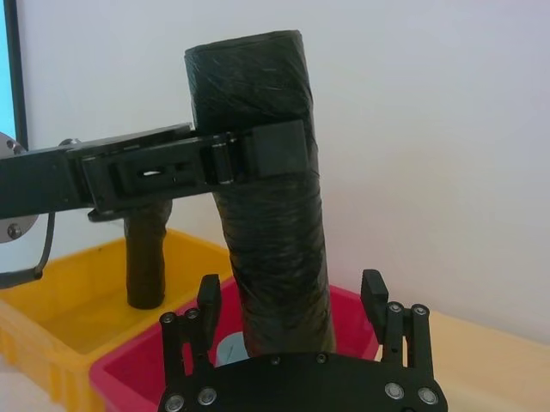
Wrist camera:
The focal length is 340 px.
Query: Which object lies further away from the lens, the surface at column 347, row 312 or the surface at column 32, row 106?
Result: The surface at column 32, row 106.
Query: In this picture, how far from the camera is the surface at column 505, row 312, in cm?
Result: 40 cm.
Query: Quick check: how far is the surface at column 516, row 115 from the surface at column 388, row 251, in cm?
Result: 21 cm.
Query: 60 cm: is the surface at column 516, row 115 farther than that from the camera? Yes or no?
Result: No.
